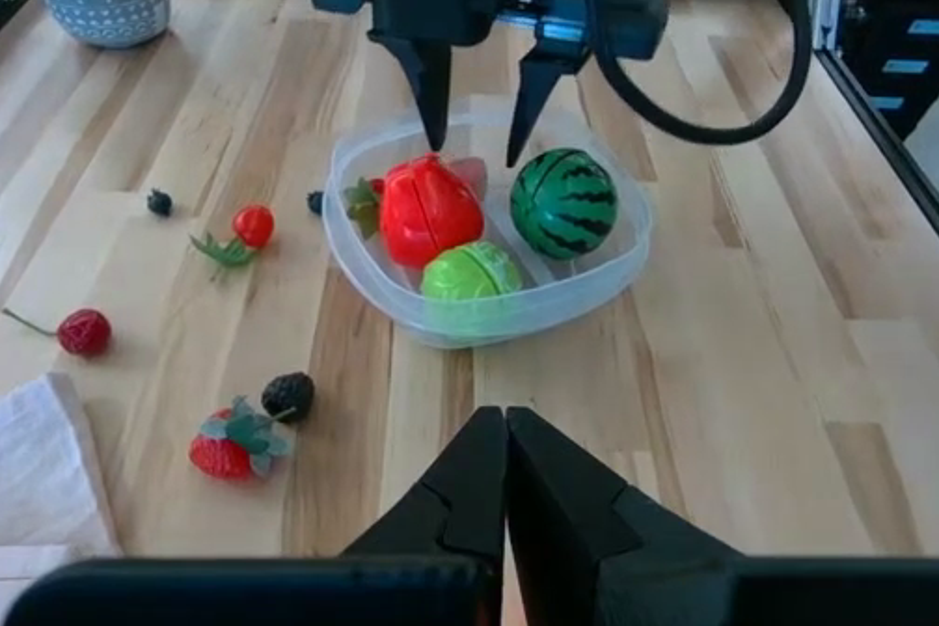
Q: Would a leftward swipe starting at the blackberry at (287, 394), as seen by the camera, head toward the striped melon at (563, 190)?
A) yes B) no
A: B) no
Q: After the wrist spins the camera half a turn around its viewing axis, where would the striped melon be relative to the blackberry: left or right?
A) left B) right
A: A) left
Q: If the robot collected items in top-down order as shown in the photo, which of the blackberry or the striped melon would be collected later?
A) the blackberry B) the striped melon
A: A) the blackberry
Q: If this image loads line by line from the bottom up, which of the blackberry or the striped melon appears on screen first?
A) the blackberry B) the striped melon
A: A) the blackberry
